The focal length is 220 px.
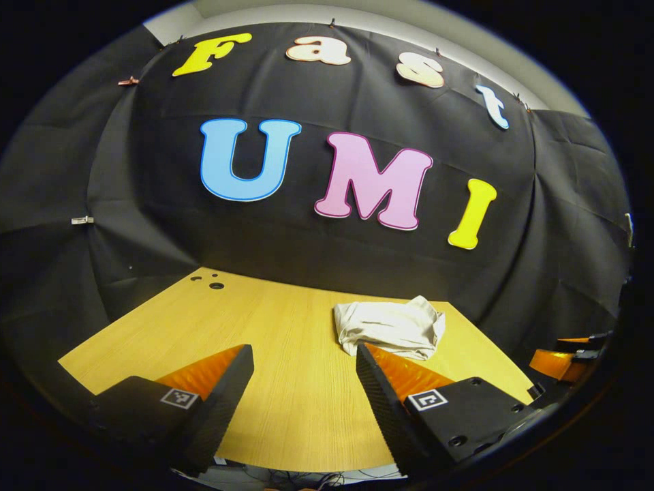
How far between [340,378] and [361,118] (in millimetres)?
788

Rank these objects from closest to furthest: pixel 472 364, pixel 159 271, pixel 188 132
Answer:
pixel 472 364 < pixel 188 132 < pixel 159 271

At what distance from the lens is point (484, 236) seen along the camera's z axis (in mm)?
713

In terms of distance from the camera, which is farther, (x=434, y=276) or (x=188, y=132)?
(x=434, y=276)

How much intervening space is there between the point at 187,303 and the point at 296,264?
1.319 ft

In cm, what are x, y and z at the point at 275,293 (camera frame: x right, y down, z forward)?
(-17.5, 18.7, 71.4)

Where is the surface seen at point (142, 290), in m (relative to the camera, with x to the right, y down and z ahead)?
(-0.747, 0.206, 0.637)

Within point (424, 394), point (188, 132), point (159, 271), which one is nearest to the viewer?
point (424, 394)

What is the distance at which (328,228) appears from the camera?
0.698 metres

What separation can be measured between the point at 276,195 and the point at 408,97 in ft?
2.000

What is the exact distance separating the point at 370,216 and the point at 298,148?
0.330m

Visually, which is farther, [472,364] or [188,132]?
[188,132]

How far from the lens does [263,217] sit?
2.225 feet

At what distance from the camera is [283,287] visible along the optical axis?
2.550 feet

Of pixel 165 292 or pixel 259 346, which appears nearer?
pixel 259 346

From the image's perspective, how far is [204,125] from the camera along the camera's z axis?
523 millimetres

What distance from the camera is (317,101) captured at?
543mm

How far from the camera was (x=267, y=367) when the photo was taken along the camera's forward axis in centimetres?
36.2

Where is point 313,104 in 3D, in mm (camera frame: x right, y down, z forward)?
(-28, -498, 547)

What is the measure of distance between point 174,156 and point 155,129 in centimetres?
17.1

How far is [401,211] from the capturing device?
0.677 m

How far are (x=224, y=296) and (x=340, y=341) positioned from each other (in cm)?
38.6

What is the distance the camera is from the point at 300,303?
673mm
